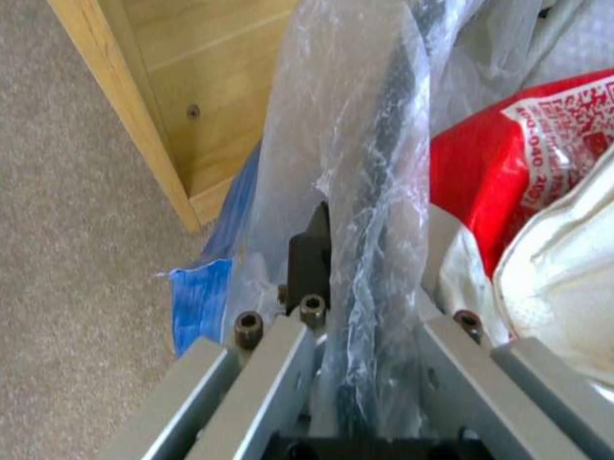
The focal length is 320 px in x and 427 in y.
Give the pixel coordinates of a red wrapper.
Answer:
(515, 157)

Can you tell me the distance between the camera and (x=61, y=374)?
353mm

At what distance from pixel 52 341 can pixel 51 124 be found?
20.3cm

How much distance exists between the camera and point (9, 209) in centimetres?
37.3

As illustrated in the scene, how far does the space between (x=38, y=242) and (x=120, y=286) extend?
10.2cm

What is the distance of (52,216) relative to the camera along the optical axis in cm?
37.9

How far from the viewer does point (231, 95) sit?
1.206 ft

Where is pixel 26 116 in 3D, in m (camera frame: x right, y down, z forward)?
(-0.353, -0.107, 0.395)

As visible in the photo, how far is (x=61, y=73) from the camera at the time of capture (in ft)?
1.351

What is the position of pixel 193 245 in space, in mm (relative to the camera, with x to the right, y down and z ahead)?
(-144, 15, 402)

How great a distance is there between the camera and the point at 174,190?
0.292 meters

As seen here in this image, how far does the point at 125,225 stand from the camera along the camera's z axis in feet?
1.287

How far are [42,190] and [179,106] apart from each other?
0.643ft

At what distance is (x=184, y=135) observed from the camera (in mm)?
344

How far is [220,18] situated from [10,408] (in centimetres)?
40.4
